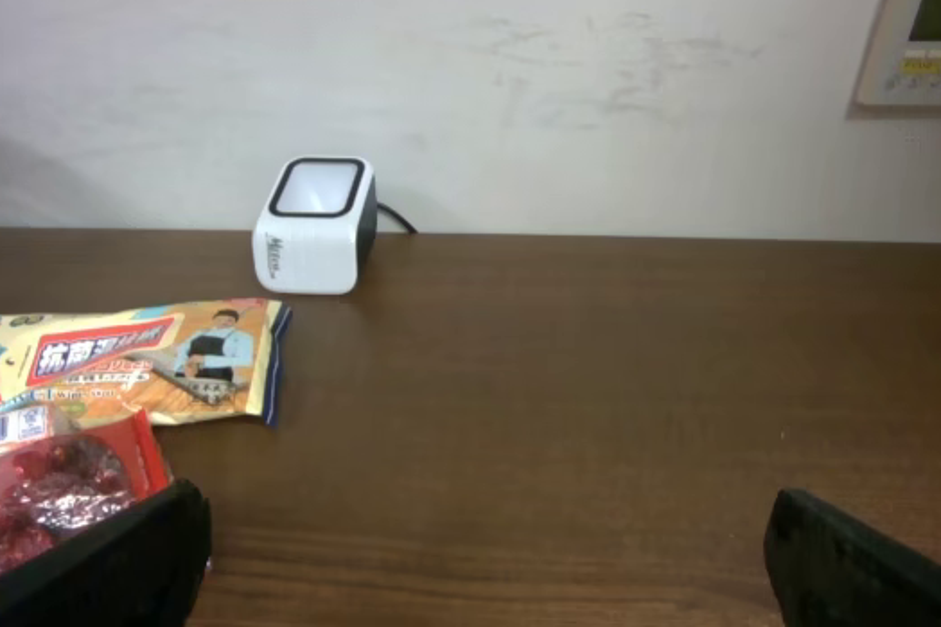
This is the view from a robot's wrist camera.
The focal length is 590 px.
Which side of the image, right or left, is nearer to the white barcode scanner? Format: JSON -> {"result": "left"}
Cutting away the image from the bottom up, is the white barcode scanner gone before the red snack packet at (6, 503)? Format: JSON -> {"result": "no"}
To make the centring error on the red snack packet at (6, 503) worse, should the camera be rotated left or right? Format: JSON -> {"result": "right"}
If pixels are streamed from the bottom row upward, does the red snack packet at (6, 503) arrive after the white barcode scanner? Format: JSON -> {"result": "no"}
If the two objects switched spots, which would shift left in the camera's view, the red snack packet at (6, 503) or the white barcode scanner? Format: JSON -> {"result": "the white barcode scanner"}
